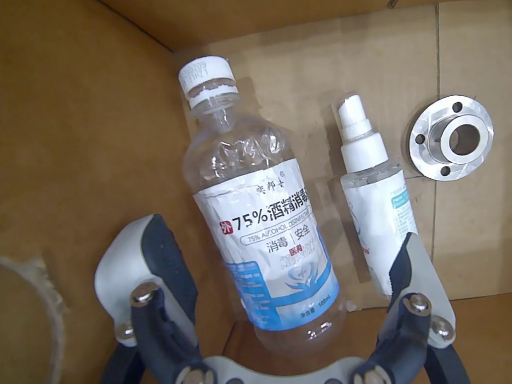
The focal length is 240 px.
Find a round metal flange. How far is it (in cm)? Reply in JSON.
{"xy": [444, 134], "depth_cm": 14.8}
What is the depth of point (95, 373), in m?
0.086
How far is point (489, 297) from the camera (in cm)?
19.3
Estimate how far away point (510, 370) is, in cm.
13.2
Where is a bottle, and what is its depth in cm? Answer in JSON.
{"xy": [240, 167], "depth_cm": 12.3}
